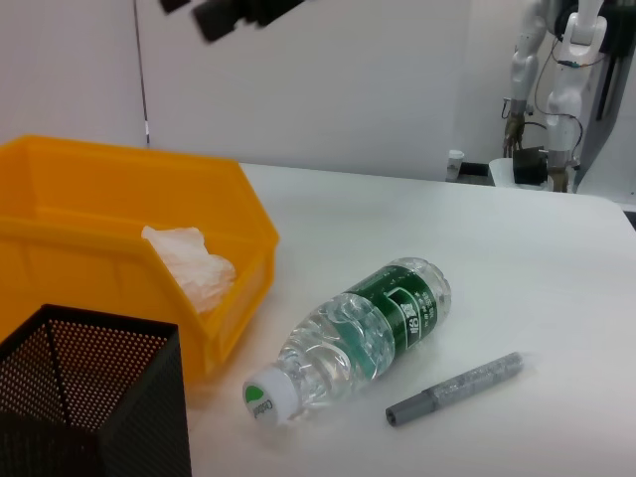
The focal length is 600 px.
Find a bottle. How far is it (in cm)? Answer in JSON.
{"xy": [358, 333], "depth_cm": 38.4}
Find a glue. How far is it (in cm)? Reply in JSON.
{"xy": [458, 389], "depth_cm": 40.3}
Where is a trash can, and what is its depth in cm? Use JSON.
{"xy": [118, 200], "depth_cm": 48.9}
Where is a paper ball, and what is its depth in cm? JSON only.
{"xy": [194, 262], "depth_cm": 44.8}
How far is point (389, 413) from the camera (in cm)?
38.6
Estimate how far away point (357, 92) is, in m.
0.750
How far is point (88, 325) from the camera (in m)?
0.299
